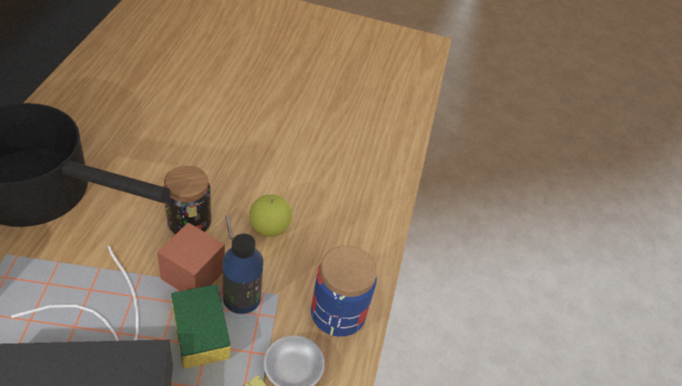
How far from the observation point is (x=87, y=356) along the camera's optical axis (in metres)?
0.745

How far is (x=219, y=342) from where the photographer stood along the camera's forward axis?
2.654ft

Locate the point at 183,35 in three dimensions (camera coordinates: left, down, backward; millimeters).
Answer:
(321, -321, -1301)

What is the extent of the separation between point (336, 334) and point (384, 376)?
72.1 cm

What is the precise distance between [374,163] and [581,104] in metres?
1.545

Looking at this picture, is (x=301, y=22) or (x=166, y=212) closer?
(x=166, y=212)

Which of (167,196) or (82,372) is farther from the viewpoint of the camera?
(167,196)

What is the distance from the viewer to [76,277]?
891mm

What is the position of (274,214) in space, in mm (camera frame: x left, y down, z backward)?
(98, 32, -943)

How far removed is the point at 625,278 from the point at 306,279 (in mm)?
1265

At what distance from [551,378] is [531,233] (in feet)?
1.544

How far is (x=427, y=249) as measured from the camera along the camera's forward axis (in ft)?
5.979

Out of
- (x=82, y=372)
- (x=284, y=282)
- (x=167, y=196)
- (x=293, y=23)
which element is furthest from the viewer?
(x=293, y=23)

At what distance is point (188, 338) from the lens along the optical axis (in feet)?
2.648

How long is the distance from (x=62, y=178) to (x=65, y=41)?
0.529m

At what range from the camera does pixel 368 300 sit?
83.4cm

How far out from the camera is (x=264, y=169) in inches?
42.48

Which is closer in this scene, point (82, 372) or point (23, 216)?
point (82, 372)

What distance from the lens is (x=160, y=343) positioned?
2.519ft

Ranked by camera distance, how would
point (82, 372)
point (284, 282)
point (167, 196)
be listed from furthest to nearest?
point (284, 282) → point (167, 196) → point (82, 372)

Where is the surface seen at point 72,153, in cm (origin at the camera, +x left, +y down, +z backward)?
(38.6, -5.6, -91.8)

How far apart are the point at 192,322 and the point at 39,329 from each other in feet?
0.662

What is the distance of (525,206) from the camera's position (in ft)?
6.531
